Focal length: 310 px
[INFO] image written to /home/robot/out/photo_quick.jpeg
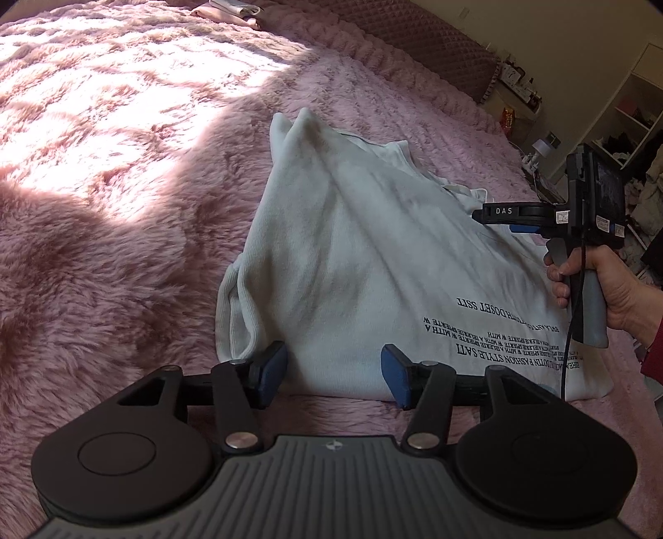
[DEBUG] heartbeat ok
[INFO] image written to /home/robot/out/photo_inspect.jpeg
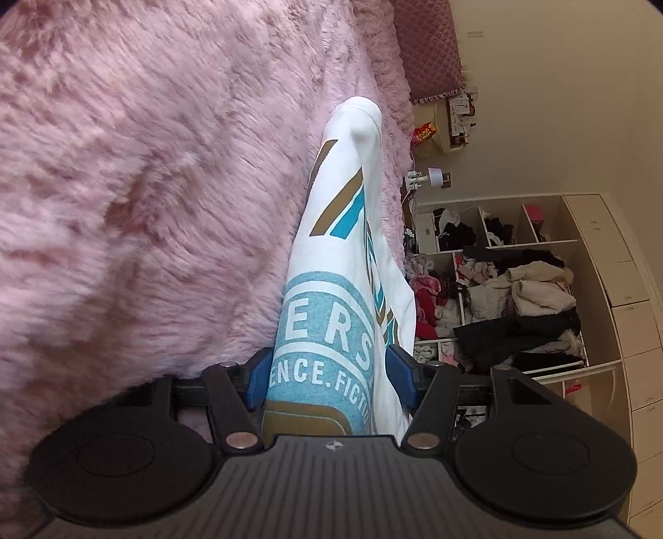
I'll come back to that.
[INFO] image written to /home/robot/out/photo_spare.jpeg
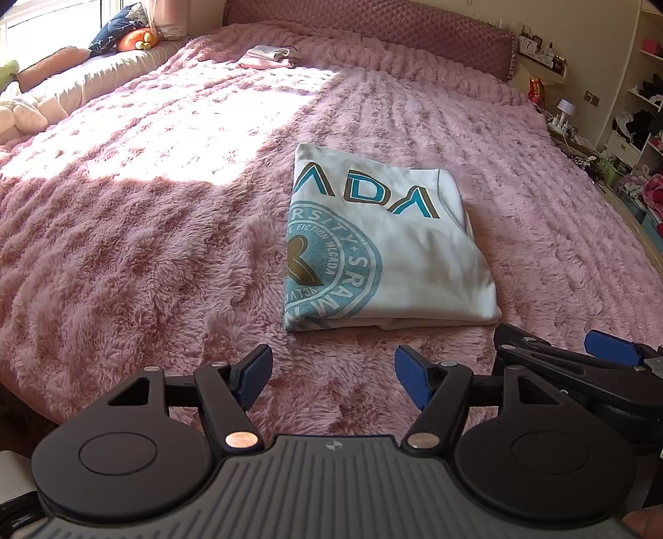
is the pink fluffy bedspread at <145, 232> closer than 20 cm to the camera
no
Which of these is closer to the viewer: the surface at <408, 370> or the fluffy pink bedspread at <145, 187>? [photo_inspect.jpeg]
the fluffy pink bedspread at <145, 187>
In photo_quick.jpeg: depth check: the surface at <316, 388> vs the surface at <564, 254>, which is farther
the surface at <564, 254>
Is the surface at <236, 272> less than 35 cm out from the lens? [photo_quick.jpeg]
yes
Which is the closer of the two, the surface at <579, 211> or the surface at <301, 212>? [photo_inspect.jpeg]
the surface at <301, 212>
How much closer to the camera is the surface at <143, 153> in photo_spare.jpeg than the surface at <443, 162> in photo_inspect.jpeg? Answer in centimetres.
181.6 cm
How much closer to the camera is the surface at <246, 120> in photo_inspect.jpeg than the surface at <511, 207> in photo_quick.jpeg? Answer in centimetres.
18.7 cm
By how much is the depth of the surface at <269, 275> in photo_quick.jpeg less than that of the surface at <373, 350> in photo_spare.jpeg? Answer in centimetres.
12.9 cm
